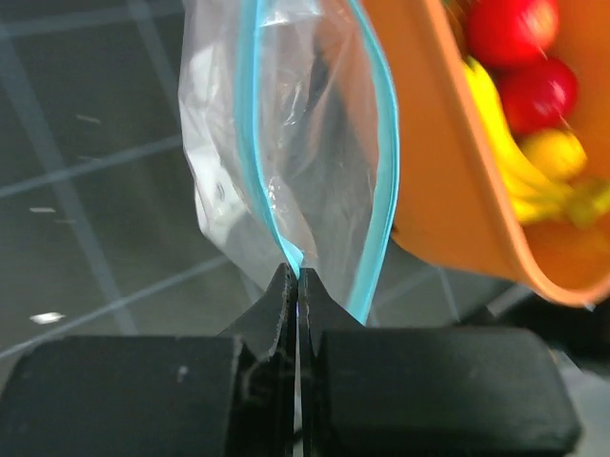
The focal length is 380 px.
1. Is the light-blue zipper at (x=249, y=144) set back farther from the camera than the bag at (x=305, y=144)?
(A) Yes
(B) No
(B)
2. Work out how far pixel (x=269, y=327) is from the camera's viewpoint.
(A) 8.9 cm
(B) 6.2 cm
(A)
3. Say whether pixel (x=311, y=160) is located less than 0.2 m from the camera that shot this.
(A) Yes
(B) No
(A)
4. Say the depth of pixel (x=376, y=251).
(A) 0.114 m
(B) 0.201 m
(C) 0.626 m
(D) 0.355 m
(A)
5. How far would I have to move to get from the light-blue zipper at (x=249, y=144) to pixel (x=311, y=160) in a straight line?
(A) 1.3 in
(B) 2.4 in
(B)
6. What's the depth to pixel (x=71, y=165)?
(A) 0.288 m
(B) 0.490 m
(A)
